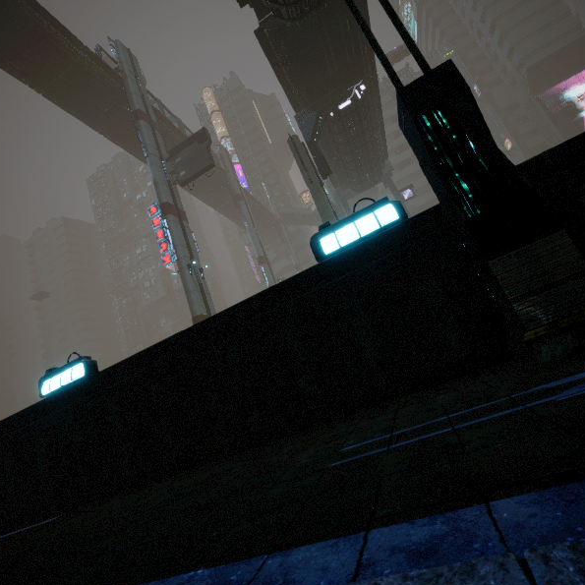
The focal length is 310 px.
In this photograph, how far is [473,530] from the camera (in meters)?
0.89

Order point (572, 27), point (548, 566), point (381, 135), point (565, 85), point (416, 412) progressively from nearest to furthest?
point (548, 566) < point (416, 412) < point (381, 135) < point (572, 27) < point (565, 85)

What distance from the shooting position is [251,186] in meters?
65.8

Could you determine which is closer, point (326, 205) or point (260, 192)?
point (326, 205)

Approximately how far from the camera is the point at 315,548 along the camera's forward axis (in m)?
1.14

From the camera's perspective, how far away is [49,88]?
26.1 meters

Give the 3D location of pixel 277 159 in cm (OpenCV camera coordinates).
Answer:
(-344, -3188, 7596)

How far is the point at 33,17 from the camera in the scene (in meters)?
22.1

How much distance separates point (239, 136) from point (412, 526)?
265 ft

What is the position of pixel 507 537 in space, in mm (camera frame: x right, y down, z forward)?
(575, 652, 814)

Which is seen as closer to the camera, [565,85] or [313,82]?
[313,82]

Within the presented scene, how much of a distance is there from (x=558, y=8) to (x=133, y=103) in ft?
216

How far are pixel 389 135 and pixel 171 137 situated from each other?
4052 centimetres

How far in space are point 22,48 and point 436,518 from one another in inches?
1367

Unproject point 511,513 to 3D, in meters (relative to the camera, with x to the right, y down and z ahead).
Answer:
(0.65, 0.65, 0.90)

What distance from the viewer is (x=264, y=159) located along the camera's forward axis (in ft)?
225

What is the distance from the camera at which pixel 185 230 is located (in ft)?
77.7

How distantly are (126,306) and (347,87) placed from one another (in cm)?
7485

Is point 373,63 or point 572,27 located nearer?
point 373,63

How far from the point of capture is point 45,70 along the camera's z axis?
24.8 metres

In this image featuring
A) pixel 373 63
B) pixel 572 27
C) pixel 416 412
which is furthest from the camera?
pixel 572 27

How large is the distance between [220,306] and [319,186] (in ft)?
206

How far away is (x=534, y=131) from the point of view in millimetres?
53337
